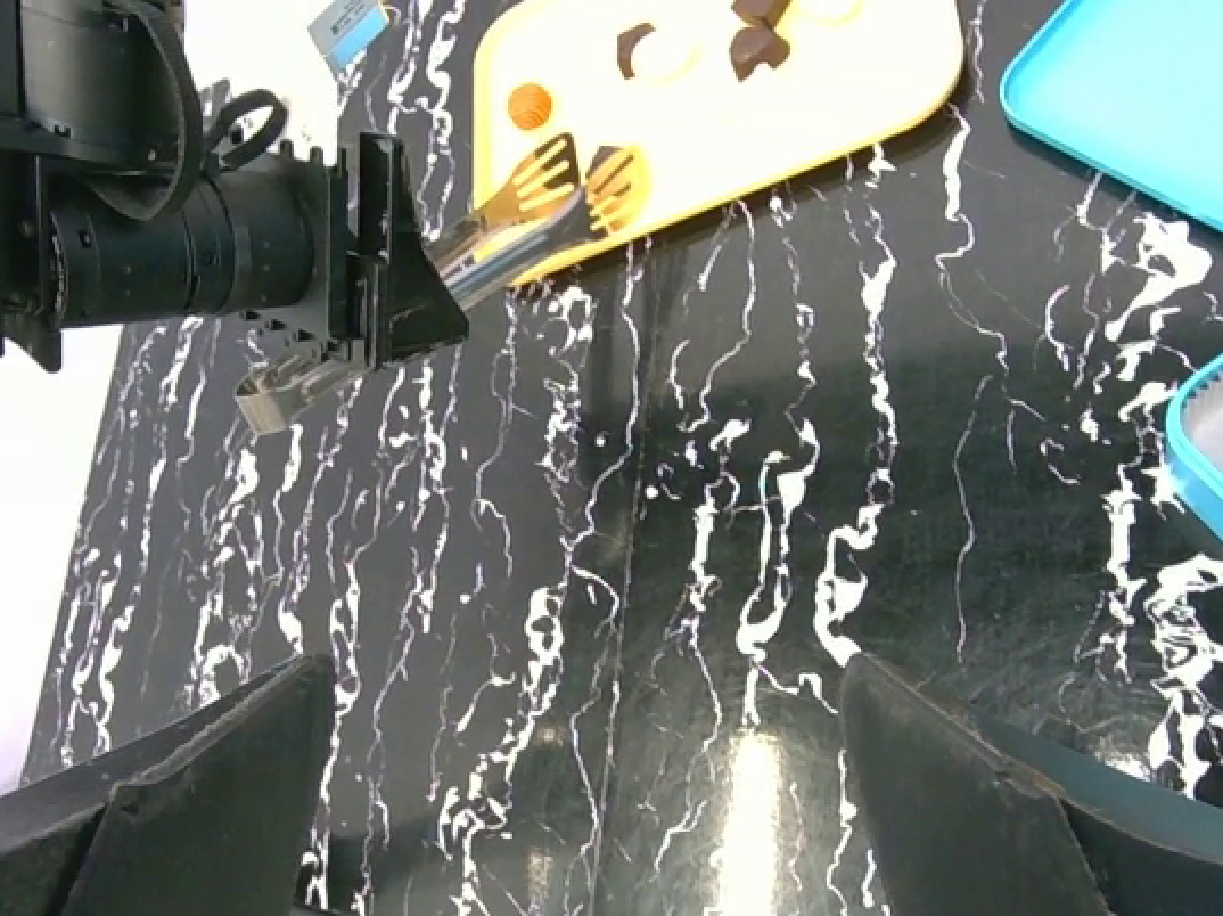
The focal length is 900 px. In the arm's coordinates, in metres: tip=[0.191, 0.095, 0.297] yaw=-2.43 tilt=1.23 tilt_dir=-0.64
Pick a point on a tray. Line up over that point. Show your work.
Tray: at (1180, 96)
Spot straight below the gripper: (946, 765)
Error right in the image ≈ 0.136 m
Error up in the image ≈ 0.280 m
Image right, in the arm's axes = (cos(yaw), sin(yaw)) = (cos(-2.43), sin(-2.43)) = (-0.757, -0.653)
Image up, in the arm's axes = (-sin(yaw), cos(yaw)) = (0.653, -0.757)
Move = error right × image right + error up × image up = 0.136 × (-0.757, -0.653) + 0.280 × (0.653, -0.757) = (0.080, -0.301) m
Target = tip + move = (0.191, 0.095) + (0.080, -0.301) = (0.271, -0.206) m
Distance to move = √(0.080² + (-0.301)²) = 0.311 m
Lined up before the move (within 0.02 m)? 0.311 ≥ 0.02, so no
